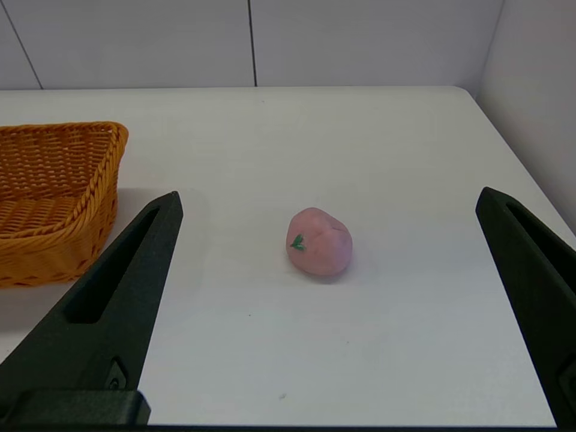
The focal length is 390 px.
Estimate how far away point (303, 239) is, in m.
0.314
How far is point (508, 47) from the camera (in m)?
0.554
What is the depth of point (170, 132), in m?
0.545
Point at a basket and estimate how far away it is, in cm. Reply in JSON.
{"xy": [11, 198], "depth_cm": 41.6}
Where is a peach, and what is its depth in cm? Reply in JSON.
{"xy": [320, 242], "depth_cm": 30.7}
